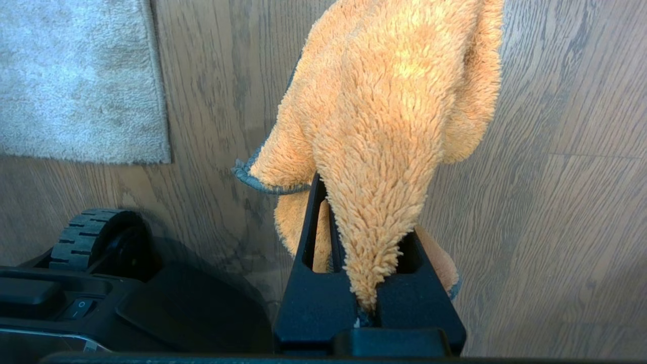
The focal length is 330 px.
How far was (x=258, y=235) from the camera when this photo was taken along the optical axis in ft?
1.725

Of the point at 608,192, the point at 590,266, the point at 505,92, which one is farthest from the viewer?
the point at 590,266

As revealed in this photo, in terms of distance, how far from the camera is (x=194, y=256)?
55.0cm

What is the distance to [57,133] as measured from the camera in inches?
17.65

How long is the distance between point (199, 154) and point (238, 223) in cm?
12.5

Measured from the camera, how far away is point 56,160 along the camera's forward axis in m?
0.487

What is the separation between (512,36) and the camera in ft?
1.281

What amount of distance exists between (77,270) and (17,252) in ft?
0.918

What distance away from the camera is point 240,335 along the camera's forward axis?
1.557ft

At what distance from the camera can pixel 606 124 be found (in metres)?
0.435

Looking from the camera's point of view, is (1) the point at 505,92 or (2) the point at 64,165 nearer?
(1) the point at 505,92

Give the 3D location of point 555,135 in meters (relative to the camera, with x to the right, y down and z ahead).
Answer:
(0.322, -0.063, 0.443)

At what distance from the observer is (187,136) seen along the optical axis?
463 millimetres

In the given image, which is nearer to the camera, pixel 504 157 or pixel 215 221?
pixel 504 157

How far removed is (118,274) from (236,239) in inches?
6.74

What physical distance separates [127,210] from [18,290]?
0.166 metres

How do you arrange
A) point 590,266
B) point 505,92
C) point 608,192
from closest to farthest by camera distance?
point 505,92 → point 608,192 → point 590,266

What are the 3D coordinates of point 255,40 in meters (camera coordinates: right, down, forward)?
(-0.086, -0.177, 0.407)

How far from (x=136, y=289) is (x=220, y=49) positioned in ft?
1.006

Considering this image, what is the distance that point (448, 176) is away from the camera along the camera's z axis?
472mm

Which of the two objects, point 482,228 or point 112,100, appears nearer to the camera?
point 112,100

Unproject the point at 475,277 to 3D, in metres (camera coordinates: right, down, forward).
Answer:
(0.262, 0.165, 0.551)

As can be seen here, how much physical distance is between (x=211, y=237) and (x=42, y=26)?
35.4cm
